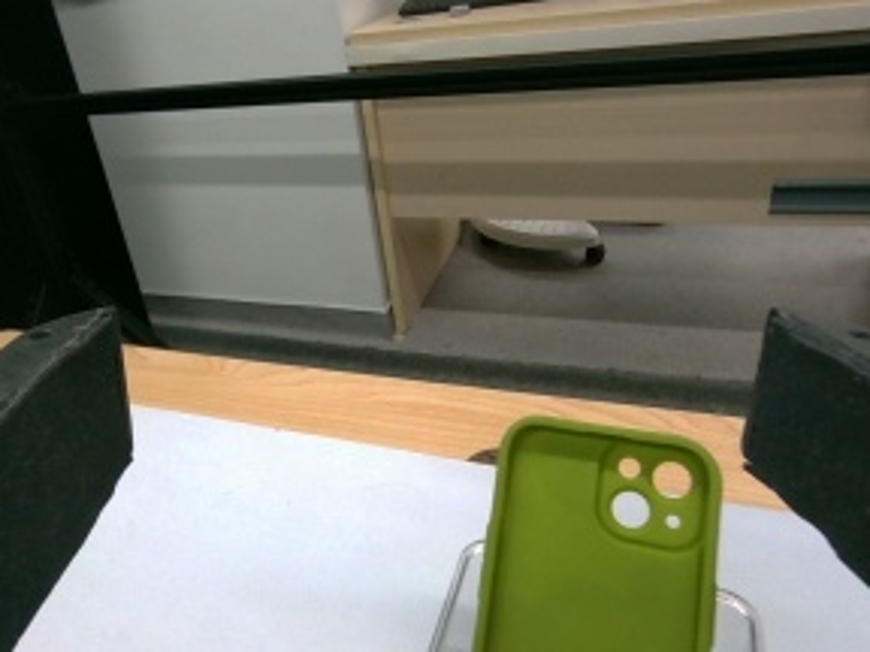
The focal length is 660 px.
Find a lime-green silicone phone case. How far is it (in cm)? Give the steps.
Position in the image: (596, 584)
Opposite edges: (487, 533), (716, 545)
Apparent size = √((716 - 487)² + (545 - 533)²) = 229 px
True size ≈ 7.6 cm
Distance = focal length × true size / apparent size = 660 × 7.6 / 229 = 21.9 cm
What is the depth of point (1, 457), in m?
0.065
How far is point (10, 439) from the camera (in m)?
0.067
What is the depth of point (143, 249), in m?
1.837
